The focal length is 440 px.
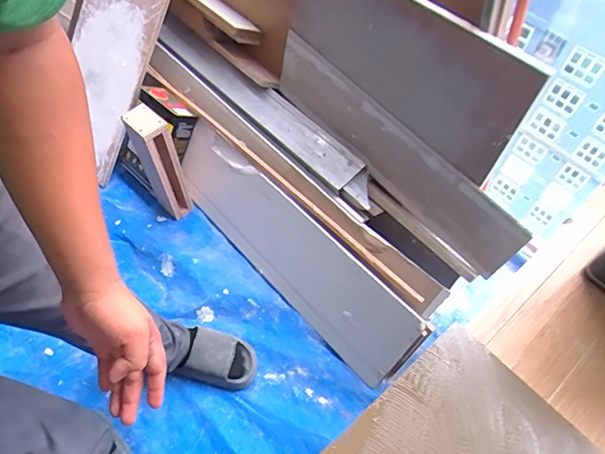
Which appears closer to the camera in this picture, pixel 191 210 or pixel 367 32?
pixel 367 32

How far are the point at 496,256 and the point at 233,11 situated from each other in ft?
3.35

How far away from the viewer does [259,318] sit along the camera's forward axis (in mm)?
1125

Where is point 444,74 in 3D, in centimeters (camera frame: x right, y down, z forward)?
(26.3, -28.2, 81.4)

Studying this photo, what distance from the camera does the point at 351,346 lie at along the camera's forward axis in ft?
3.39

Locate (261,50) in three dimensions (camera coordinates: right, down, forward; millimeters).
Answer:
(-123, -526, 1315)

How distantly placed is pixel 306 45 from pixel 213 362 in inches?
31.64

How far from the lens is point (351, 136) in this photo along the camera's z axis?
111.9 cm

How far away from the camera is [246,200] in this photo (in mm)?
1197

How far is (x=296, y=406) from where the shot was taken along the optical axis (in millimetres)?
1000

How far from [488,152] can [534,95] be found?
5.96 inches

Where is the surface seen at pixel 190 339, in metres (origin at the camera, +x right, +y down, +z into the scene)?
(-0.263, 0.263, 1.033)

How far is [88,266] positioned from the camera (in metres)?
0.42

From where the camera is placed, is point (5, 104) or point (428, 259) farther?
point (428, 259)

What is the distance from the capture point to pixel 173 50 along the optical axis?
1.36m

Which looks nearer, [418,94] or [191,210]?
[418,94]

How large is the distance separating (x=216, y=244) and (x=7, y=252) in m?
0.75

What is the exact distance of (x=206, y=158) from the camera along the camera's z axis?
4.126 ft

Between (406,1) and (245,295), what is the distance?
75.0 centimetres

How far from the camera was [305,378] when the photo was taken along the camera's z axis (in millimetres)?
1038

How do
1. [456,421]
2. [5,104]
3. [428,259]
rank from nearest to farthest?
[5,104]
[456,421]
[428,259]

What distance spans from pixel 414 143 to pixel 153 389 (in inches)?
28.55

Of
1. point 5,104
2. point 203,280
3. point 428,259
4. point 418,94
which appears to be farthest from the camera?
point 203,280
